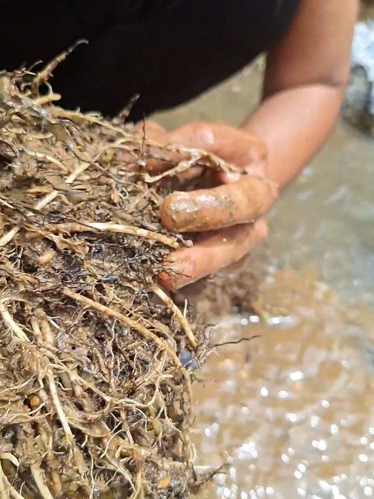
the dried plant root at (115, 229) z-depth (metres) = 0.405
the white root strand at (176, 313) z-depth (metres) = 0.416
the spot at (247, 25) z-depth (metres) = 0.537
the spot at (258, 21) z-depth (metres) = 0.535
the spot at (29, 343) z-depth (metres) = 0.371
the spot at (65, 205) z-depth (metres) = 0.402
